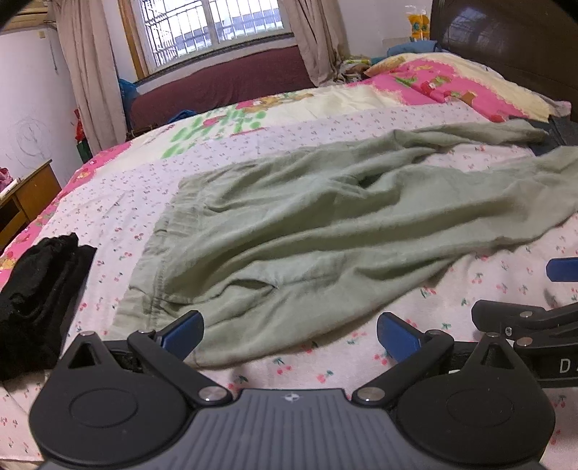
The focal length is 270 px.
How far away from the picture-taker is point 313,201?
0.256 m

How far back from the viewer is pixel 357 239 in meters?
0.232

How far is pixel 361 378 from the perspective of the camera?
14.9cm

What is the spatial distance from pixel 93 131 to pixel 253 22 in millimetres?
1686

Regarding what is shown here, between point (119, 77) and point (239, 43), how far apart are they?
1135 millimetres

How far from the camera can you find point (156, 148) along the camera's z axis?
2.472 feet

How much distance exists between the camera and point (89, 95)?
5.095 ft

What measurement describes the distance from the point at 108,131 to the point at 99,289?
230.6cm

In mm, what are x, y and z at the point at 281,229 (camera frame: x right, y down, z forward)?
(-9, -19, 243)

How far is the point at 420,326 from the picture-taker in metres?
0.169

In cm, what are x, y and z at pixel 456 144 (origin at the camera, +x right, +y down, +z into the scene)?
(30.3, -19.6, 39.9)

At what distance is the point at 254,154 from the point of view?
47.8 cm

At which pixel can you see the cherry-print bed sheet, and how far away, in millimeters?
(108, 203), 439 millimeters

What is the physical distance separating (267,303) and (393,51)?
1442 millimetres

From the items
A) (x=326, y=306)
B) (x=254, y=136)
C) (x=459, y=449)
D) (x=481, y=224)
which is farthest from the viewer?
(x=254, y=136)

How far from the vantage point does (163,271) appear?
210 mm

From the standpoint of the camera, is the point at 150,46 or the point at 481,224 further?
the point at 150,46

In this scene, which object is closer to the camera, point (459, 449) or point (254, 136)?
point (459, 449)

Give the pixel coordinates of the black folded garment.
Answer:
(40, 296)

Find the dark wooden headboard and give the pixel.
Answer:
[505, 43]
